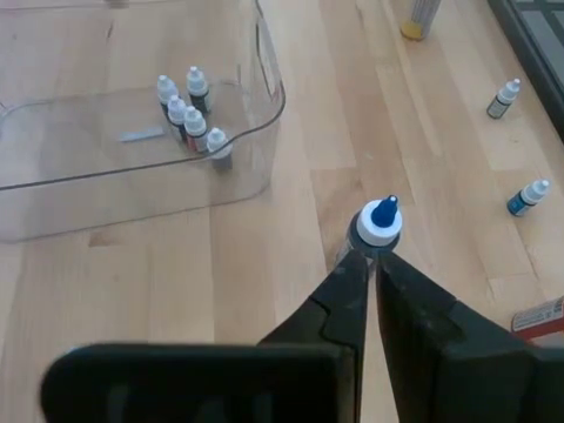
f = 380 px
- the blue-capped bottle at pixel (374,233) lateral offset from jaws: right by 1.3 cm
- remaining stroke from the jaw tips to the blue-capped bottle at pixel (374,233): 12.1 cm
